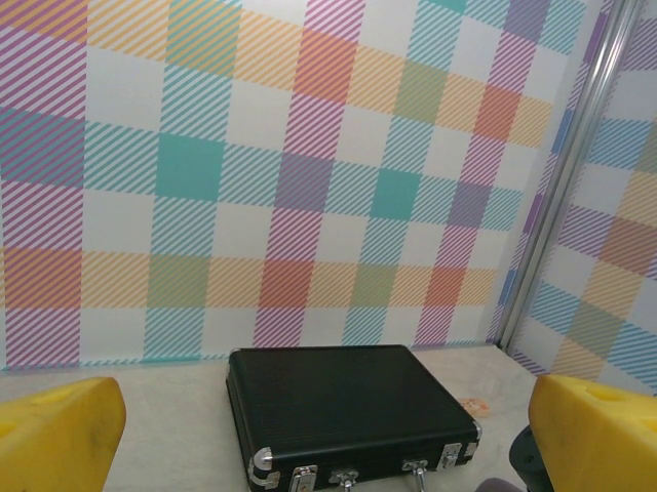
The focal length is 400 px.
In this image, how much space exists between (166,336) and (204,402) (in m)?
0.140

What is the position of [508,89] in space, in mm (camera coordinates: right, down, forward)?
(343, -291, 738)

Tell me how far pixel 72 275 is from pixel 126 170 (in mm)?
166

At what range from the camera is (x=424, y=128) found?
69.8 centimetres

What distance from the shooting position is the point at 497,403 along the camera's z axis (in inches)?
27.09

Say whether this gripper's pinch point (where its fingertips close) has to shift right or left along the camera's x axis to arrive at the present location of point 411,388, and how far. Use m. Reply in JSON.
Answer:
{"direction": "right", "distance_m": 0.124}

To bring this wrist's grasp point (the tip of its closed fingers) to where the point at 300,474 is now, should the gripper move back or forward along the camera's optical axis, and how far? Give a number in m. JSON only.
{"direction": "forward", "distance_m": 0.323}

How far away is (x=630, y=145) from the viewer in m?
0.744

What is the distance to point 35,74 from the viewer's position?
0.472 m

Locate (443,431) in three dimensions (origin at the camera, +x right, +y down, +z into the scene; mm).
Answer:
(150, 227, 495)

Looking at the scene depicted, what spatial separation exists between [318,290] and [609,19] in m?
0.756

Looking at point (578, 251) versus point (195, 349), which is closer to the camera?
point (195, 349)

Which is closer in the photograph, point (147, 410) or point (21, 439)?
point (21, 439)

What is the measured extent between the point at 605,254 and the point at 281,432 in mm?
709

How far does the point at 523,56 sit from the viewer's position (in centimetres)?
72.5

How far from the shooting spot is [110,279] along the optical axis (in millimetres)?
578

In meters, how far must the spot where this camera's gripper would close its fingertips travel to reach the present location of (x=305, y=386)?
0.453

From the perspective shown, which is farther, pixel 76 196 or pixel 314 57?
pixel 314 57

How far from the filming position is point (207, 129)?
0.566 m

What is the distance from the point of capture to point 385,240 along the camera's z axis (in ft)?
2.438

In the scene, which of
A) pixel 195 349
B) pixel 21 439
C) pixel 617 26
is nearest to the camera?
pixel 21 439

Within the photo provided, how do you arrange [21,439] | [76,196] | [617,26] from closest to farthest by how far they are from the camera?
[21,439]
[76,196]
[617,26]

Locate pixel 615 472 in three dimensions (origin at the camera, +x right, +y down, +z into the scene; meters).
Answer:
(0.050, 0.039, 0.069)

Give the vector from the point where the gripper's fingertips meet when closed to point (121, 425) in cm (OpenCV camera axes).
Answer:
(-4.9, 0.7, 0.2)

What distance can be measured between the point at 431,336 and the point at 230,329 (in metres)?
0.442

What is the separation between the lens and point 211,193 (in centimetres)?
59.6

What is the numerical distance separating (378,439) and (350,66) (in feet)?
1.706
